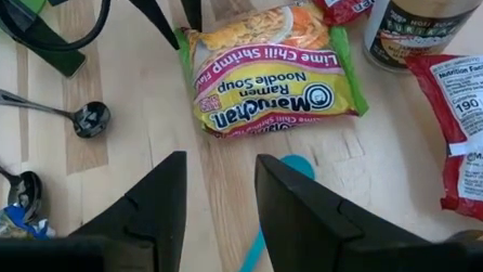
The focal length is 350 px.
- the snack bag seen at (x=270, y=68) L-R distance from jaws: right 5cm
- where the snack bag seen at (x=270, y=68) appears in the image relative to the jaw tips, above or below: above
